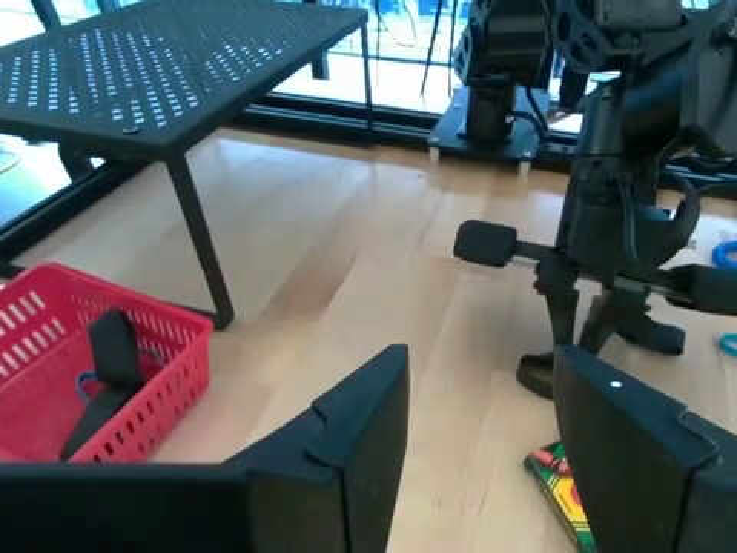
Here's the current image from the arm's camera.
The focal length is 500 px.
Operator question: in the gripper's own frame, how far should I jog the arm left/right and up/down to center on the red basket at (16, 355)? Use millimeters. You'd move 296 millimeters to the left and 106 millimeters down.
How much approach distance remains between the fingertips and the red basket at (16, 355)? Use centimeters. Approx. 20.0 centimeters.
